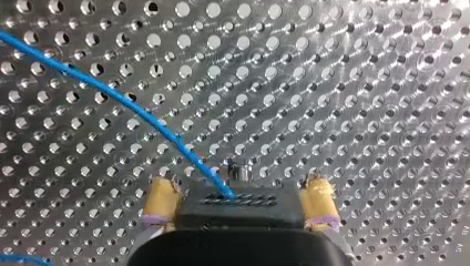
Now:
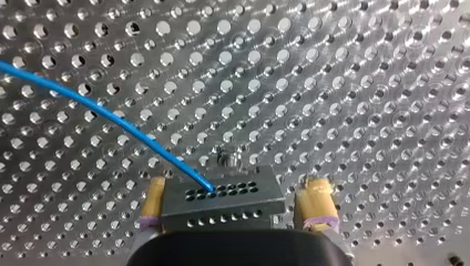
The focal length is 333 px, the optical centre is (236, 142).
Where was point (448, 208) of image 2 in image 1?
[450, 227]
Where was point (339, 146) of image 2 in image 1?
[348, 163]
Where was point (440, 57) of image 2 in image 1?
[449, 80]
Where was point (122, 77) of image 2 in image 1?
[140, 87]
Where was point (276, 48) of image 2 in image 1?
[293, 65]
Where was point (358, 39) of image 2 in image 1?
[372, 60]
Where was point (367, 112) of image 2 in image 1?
[377, 130]
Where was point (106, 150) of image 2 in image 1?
[118, 157]
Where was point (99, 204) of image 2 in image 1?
[106, 211]
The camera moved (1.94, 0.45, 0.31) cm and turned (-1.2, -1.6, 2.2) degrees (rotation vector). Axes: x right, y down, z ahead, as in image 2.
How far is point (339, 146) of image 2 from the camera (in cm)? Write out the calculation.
Same point in image 1: (348, 163)
Lens distortion: small
Corrected for the turn = (348, 163) rotated by (1.2, 1.6, -2.2) degrees = (359, 152)
Disparity in x = 359 − 339 = 20 px
Pixels from centre = 359 − 236 = 123 px
Depth = (focal length × move right − pixels from centre × move ahead) / disparity = (333 × 1.94 − 123 × 0.31) / 20 = (646.02 − 38.13) / 20 = 607.89 / 20 = 30.4 cm
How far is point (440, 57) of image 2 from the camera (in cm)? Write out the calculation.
Same point in image 1: (449, 80)
Lens distortion: small
Corrected for the turn = (449, 80) rotated by (1.2, 1.6, -2.2) degrees = (461, 63)
Disparity in x = 461 − 440 = 21 px
Pixels from centre = 461 − 236 = 225 px
Depth = (focal length × move right − pixels from centre × move ahead) / disparity = (333 × 1.94 − 225 × 0.31) / 21 = (646.02 − 69.75) / 21 = 576.27 / 21 = 27.4 cm
